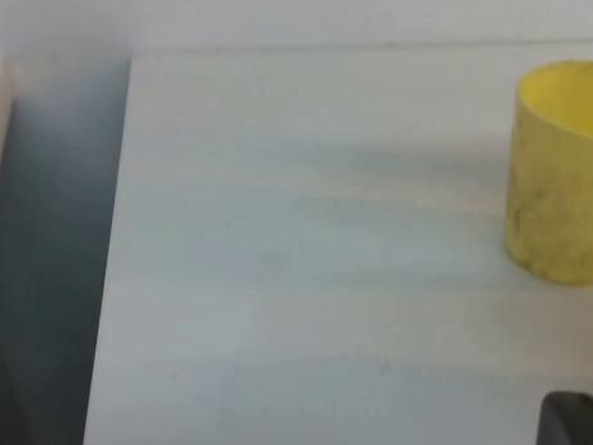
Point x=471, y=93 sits 54.2 centimeters from the camera.
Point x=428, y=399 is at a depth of 32.0 centimeters.
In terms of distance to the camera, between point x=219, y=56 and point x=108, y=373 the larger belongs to point x=219, y=56.
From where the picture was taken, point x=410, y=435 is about 30.4 centimeters away.
